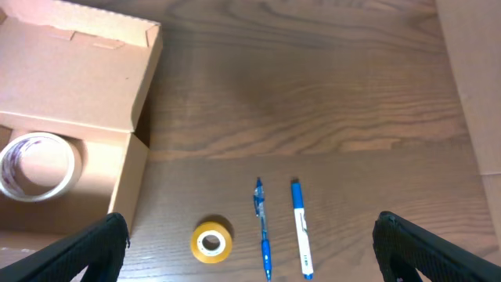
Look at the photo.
Query: hey which is nearer the gripper tips, the pen at (x=258, y=191) or the white roll at (x=12, y=194)?
Result: Closest is the pen.
Query: So is the box at (x=81, y=50) left of the fingers, or right of them?
Result: I'm going with left.
Query: From the end effector's own viewpoint, up or down to point at the box at (x=81, y=50)?
Result: Nudge it up.
Query: How far in front of the end effector tip, along its axis, is the box at (x=81, y=50)?
Result: Around 10.3 in forward.
